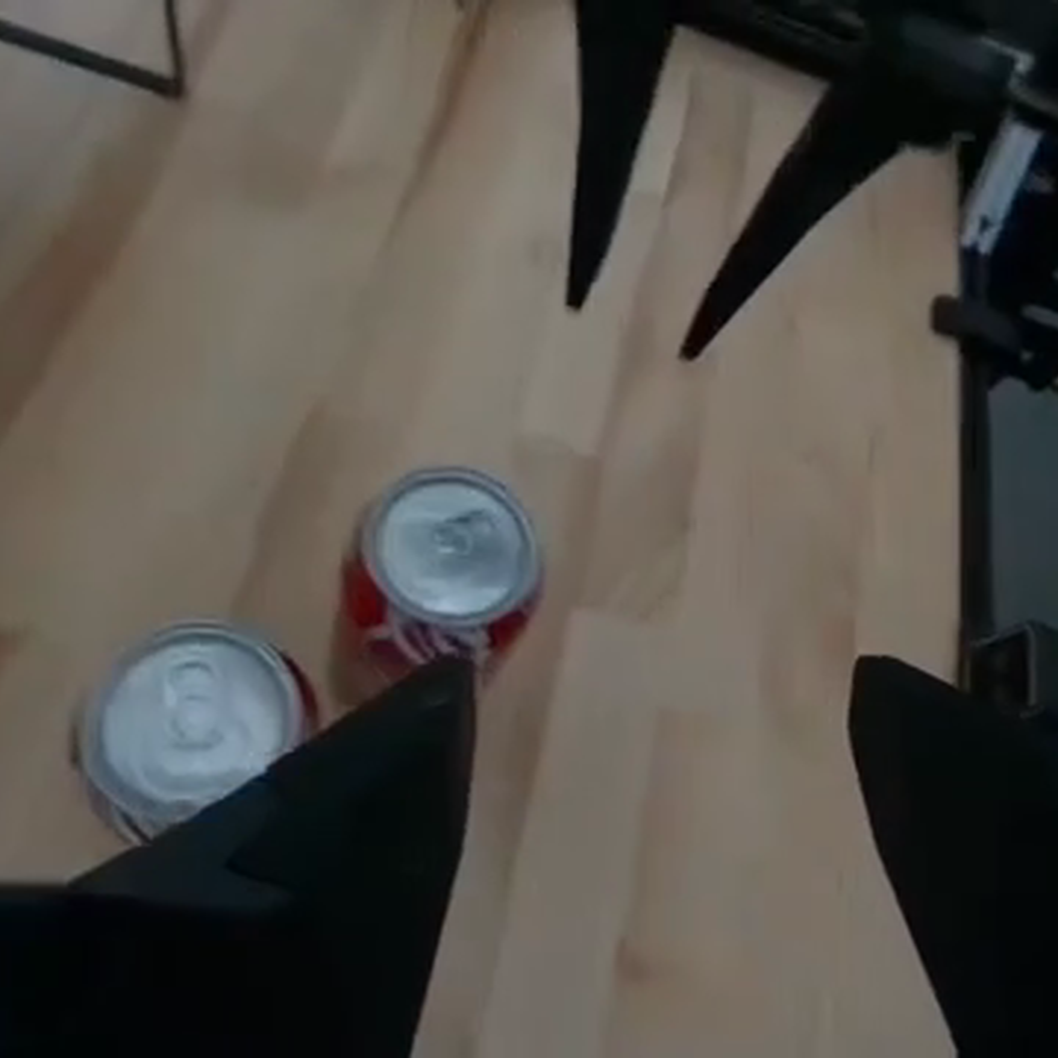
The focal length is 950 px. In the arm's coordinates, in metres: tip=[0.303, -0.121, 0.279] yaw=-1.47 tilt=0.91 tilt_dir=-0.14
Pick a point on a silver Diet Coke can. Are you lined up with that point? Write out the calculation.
Silver Diet Coke can: pixel (201, 709)
Going straight down, the gripper lands at: (382, 968)
Offset right in the picture ≈ -0.067 m
Offset up in the picture ≈ 0.048 m
Picture right, in the arm's axes = (cos(yaw), sin(yaw)) = (cos(-1.47), sin(-1.47)) = (0.101, -0.995)
Picture up, in the arm's axes = (-sin(yaw), cos(yaw)) = (0.995, 0.101)
Move = offset right × picture right + offset up × picture up = -0.067 × (0.101, -0.995) + 0.048 × (0.995, 0.101) = (0.041, 0.072) m
New position = tip + move = (0.303, -0.121) + (0.041, 0.072) = (0.344, -0.049) m
Length of the move = √(0.041² + 0.072²) = 0.083 m
Lined up (within 0.02 m)? 0.083 ≥ 0.02, so no
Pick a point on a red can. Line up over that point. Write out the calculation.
Red can: pixel (442, 574)
Going straight down, the gripper lands at: (382, 968)
Offset right in the picture ≈ -0.006 m, ignoring height (the point only appears right of the landing spot because of the viewpoint)
Offset up in the picture ≈ 0.095 m
Picture right, in the arm's axes = (cos(yaw), sin(yaw)) = (cos(-1.47), sin(-1.47)) = (0.101, -0.995)
Picture up, in the arm's axes = (-sin(yaw), cos(yaw)) = (0.995, 0.101)
Move = offset right × picture right + offset up × picture up = -0.006 × (0.101, -0.995) + 0.095 × (0.995, 0.101) = (0.094, 0.016) m
New position = tip + move = (0.303, -0.121) + (0.094, 0.016) = (0.397, -0.105) m
Length of the move = √(0.094² + 0.016²) = 0.095 m
Lined up already (within 0.02 m)? 0.095 ≥ 0.02, so no
